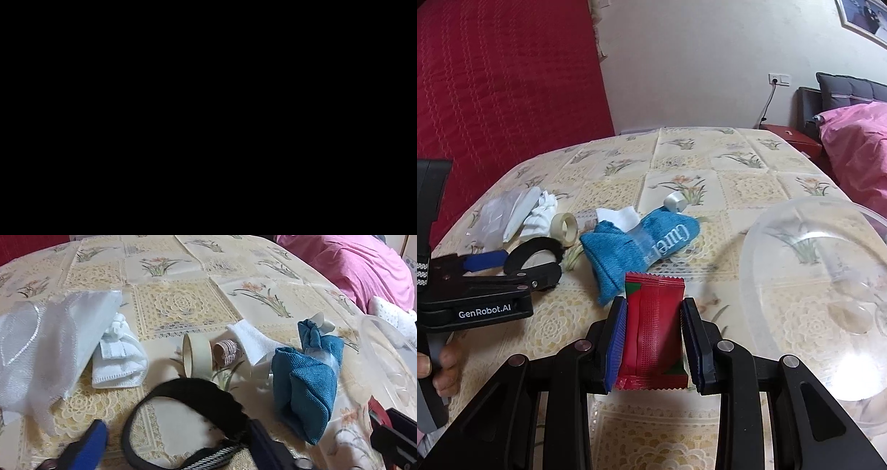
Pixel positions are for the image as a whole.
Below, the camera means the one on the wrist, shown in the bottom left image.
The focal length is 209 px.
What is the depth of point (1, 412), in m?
0.120
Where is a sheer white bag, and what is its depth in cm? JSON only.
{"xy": [35, 357], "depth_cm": 12.7}
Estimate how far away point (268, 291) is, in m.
0.255
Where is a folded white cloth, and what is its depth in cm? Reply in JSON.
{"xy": [119, 361], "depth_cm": 13.7}
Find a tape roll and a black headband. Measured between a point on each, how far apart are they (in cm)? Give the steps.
Tape roll: at (196, 356), depth ≈ 12.6 cm
Black headband: at (193, 428), depth ≈ 13.1 cm
Offset in the image plane ≈ 4.6 cm
Depth offset = 13.1 - 12.6 = 0.5 cm
Distance = sqrt(offset in the image plane^2 + depth offset^2) = sqrt(4.6^2 + 0.5^2) = 4.6 cm
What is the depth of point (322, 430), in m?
0.112
